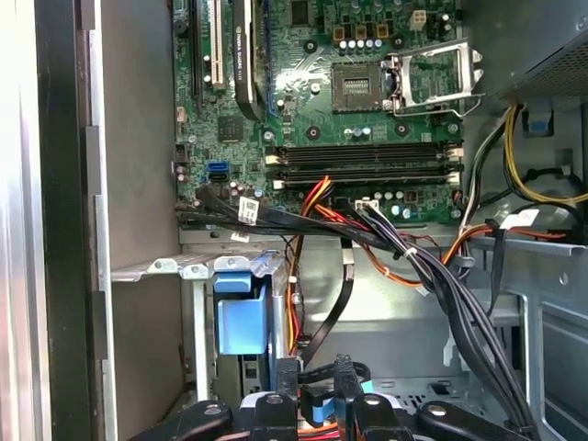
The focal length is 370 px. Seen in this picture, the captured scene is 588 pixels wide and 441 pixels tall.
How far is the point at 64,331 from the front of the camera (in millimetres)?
162

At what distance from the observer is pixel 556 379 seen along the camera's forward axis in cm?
20.0

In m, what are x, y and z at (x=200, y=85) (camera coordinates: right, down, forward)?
(-0.079, -0.120, 0.315)

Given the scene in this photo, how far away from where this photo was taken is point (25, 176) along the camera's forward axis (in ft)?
1.121

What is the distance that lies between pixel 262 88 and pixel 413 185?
0.483 ft

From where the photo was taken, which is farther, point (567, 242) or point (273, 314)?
point (567, 242)

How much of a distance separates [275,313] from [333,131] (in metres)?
0.183

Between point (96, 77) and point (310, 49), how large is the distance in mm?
198

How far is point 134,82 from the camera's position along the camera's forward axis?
0.246 m

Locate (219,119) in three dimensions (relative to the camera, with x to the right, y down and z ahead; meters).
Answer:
(-0.063, -0.090, 0.315)

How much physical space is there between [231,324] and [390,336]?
0.200 meters

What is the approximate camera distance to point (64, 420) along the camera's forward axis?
162 mm

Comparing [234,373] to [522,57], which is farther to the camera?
[522,57]

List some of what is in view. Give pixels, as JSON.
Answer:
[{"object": "flat black disk wire", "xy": [337, 307]}]

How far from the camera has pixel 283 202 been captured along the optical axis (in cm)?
31.4

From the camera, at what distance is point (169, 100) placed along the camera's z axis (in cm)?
31.1

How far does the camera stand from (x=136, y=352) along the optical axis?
23.8cm

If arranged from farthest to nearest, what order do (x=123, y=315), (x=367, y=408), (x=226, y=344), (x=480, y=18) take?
1. (x=480, y=18)
2. (x=123, y=315)
3. (x=226, y=344)
4. (x=367, y=408)
